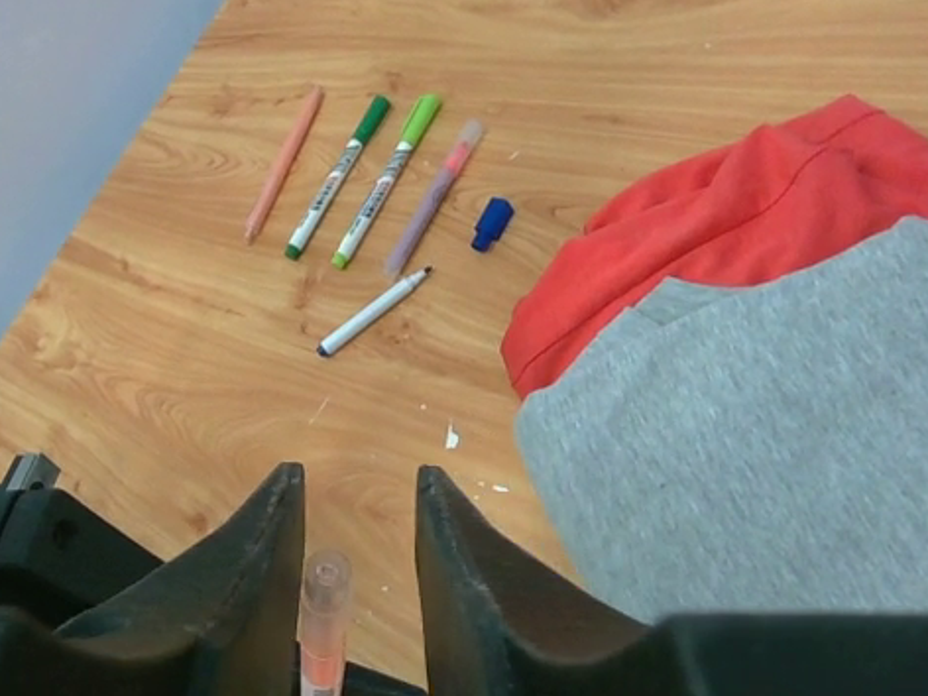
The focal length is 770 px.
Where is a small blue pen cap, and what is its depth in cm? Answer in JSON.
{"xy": [496, 217], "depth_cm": 45.3}
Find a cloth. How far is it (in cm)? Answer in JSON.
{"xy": [757, 209], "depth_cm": 35.7}
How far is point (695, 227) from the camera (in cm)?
36.1
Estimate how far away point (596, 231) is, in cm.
38.7
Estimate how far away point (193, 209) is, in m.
0.635
